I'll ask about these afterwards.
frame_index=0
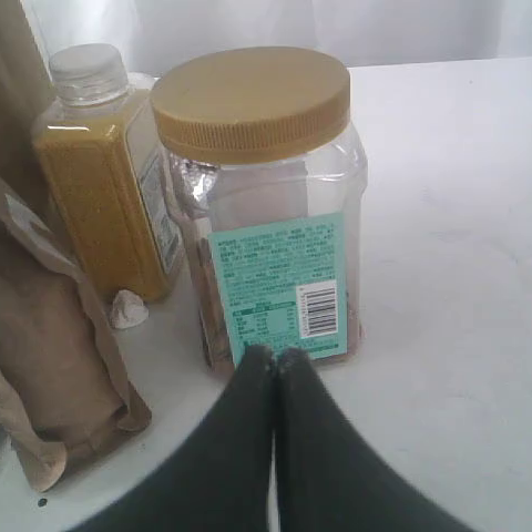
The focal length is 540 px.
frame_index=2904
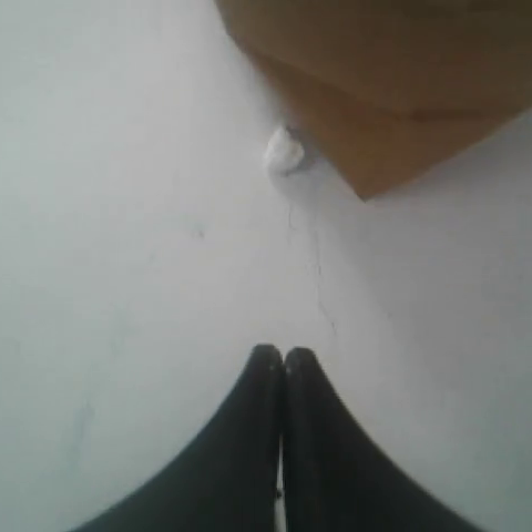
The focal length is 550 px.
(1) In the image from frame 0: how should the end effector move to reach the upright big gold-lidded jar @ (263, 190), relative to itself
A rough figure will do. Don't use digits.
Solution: left by zero centimetres, up by one centimetre, forward by thirteen centimetres
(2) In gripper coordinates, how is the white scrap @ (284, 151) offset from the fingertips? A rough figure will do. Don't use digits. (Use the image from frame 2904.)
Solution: right by one centimetre, up by two centimetres, forward by nineteen centimetres
